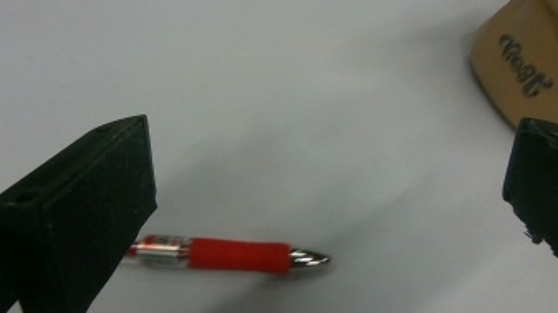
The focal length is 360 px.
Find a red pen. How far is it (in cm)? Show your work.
Pixel: (229, 255)
Edges: (226, 269), (227, 241)
Size in the image = √((227 − 226)² + (269 − 241)²) = 28 px
Physical size ≈ 1.0 cm
Depth = focal length × physical size / size in the image = 360 × 1.0 / 28 = 12.9 cm
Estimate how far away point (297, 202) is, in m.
0.16
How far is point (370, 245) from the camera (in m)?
0.15
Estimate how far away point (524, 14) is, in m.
0.15
